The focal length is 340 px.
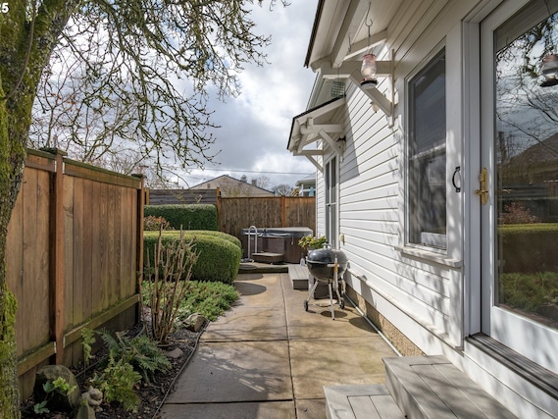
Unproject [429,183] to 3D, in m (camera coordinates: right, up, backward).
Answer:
(1.21, 0.21, -2.77)

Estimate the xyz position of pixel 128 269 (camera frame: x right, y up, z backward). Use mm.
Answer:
(-1707, -680, -3897)

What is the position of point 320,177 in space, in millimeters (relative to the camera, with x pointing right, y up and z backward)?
(1076, 847, -8981)

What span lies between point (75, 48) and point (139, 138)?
1.03m

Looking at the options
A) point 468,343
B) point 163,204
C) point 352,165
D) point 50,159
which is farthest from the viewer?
point 163,204

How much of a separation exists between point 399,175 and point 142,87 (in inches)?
102

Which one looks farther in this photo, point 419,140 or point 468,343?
point 419,140

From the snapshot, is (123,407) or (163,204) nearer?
(123,407)

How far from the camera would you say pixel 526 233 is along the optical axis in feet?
5.78

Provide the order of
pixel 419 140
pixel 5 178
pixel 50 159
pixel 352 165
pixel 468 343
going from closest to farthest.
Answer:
pixel 5 178, pixel 468 343, pixel 50 159, pixel 419 140, pixel 352 165

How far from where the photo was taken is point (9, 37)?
4.84ft

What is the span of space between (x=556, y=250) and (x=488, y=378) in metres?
0.79

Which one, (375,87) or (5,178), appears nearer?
(5,178)

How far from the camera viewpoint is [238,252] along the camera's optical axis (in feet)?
22.6

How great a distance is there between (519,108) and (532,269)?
83 centimetres

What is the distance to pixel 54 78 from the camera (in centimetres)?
450

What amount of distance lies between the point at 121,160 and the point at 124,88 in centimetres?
609

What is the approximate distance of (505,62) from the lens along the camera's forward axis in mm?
1925

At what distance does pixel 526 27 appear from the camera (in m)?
1.78

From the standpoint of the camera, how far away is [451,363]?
2.27 m

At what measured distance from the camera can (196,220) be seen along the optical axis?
1053cm

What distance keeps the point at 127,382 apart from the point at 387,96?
3431mm

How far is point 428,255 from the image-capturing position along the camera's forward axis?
2.58 m
